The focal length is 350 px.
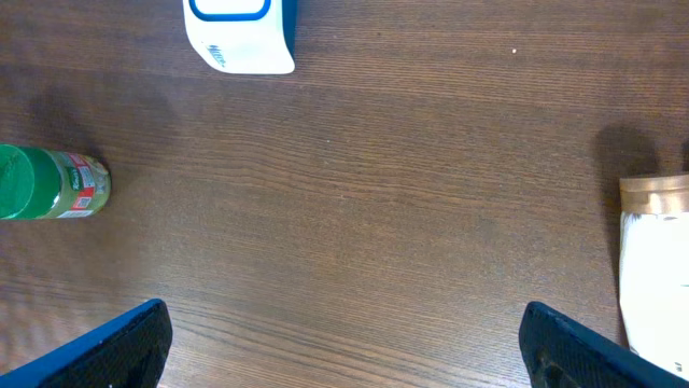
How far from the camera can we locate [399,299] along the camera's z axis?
327 millimetres

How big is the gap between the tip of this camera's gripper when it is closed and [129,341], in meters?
0.051

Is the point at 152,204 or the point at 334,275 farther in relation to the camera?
the point at 152,204

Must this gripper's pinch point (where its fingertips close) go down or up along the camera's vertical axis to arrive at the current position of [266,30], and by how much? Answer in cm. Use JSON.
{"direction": "up", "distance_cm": 17.1}

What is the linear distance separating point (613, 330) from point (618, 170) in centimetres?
13.7

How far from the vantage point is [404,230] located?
1.078ft

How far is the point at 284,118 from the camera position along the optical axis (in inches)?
13.87

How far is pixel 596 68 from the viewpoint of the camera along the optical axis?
30.6cm

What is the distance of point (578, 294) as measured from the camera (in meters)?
0.302

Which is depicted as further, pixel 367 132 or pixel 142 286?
pixel 142 286

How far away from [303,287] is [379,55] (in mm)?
238

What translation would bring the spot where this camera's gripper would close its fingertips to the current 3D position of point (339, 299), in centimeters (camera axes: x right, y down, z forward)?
(-0.2, 6.7, 24.2)

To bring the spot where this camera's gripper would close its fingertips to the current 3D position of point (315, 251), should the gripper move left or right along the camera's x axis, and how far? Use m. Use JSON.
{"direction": "left", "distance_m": 0.025}

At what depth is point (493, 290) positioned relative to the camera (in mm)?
313

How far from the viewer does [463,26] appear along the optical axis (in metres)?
0.327

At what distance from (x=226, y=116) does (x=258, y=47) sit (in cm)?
8.9

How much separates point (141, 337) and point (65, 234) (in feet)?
1.334

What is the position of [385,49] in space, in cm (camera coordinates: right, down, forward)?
(4.3, -14.0, 33.8)

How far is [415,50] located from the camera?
333 mm

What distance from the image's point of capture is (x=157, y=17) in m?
0.382

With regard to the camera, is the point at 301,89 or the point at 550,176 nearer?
the point at 550,176

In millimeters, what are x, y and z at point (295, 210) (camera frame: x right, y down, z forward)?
(-45, 17, 347)

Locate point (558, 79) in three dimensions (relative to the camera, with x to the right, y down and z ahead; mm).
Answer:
(195, -102, 311)

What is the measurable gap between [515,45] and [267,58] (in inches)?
8.99

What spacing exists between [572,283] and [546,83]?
17.9 cm
